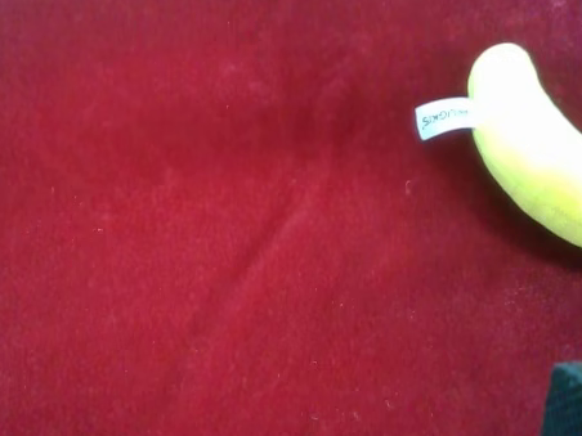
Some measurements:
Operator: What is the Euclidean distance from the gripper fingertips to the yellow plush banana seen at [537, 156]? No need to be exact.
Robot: 14 in
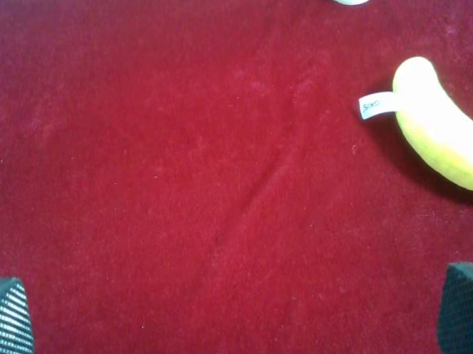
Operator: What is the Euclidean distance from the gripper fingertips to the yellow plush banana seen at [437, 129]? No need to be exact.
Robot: 14 in
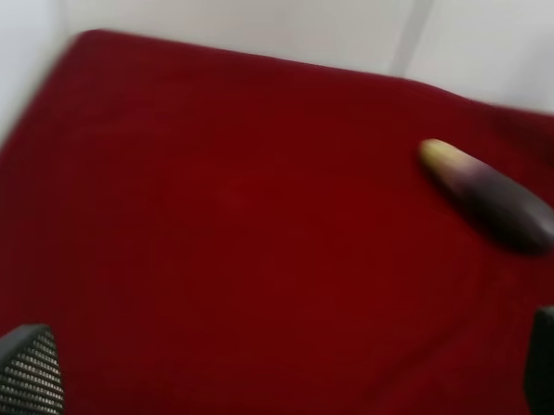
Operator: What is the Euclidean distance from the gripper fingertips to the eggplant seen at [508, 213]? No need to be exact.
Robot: 16 in
